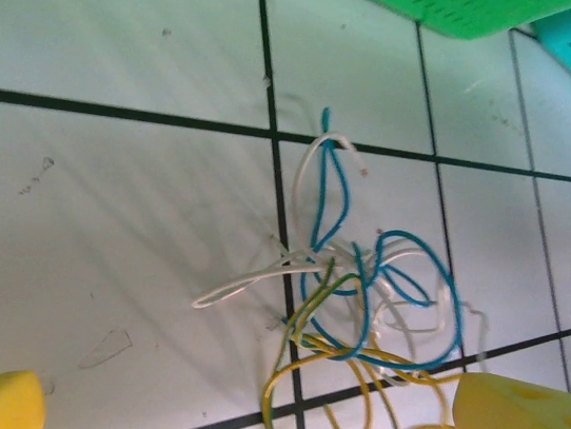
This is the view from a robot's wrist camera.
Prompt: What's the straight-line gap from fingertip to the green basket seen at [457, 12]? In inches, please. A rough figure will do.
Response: 8 inches.

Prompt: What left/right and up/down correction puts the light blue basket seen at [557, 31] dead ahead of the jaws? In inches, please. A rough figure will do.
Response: Right by 8 inches; up by 3 inches.

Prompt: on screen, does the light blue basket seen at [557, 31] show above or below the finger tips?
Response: Above.

